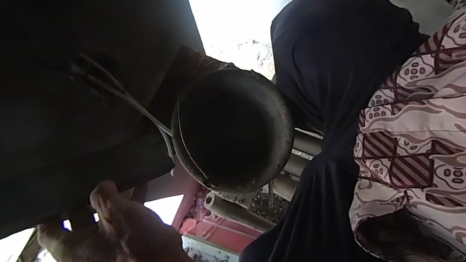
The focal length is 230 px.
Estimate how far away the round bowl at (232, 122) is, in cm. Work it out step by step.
Edges: (231, 67), (231, 193)
Physical size ~ 26.7 cm
Size in pixels = 193 - 67 = 126 px
Depth = focal length * physical size / size in pixels = 230 * 26.7 / 126 = 48.7 cm
